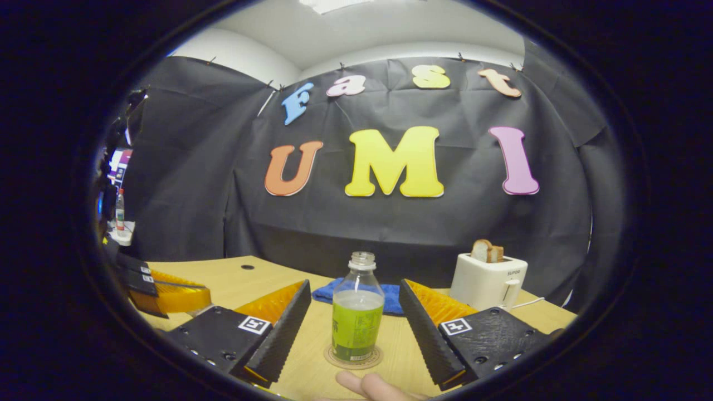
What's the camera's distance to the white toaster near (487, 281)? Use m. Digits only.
0.251
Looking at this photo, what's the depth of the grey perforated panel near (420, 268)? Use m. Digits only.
Grey perforated panel not found.
